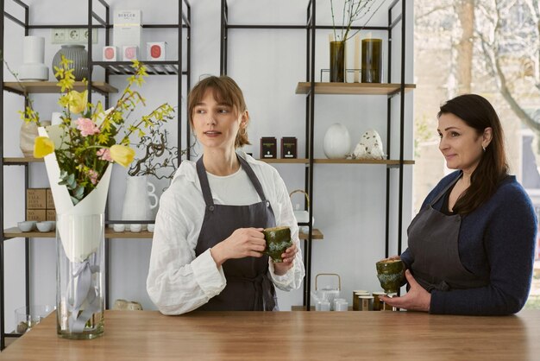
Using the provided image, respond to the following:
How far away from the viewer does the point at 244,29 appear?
13.1 ft

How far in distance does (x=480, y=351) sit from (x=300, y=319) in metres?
0.51

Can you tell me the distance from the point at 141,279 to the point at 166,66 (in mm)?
1318

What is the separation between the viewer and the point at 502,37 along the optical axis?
464 centimetres

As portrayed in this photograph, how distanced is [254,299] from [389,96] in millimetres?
2187

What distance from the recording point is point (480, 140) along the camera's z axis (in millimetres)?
2135

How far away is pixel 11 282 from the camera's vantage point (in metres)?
4.06

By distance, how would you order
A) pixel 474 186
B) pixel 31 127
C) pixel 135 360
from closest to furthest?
1. pixel 135 360
2. pixel 474 186
3. pixel 31 127

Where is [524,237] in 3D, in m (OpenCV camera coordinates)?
(0.75, 0.17, 1.92)

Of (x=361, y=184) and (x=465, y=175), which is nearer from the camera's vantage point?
(x=465, y=175)

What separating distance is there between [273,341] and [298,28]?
2.71 meters

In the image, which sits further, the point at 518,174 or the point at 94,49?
the point at 518,174

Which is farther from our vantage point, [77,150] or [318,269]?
[318,269]

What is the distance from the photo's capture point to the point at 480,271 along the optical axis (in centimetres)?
199

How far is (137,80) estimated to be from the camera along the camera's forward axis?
162 centimetres

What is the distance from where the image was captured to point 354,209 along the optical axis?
4055 mm

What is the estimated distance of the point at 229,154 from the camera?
7.19 feet

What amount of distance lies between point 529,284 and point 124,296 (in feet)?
8.93

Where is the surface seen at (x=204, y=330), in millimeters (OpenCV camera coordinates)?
(-178, 404, 1761)

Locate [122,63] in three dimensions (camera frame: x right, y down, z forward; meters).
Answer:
(-0.82, -0.64, 3.60)

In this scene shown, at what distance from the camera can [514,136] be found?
4727 millimetres

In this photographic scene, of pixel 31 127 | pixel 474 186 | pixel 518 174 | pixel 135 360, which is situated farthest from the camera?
pixel 518 174

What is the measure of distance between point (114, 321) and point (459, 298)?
1014 mm
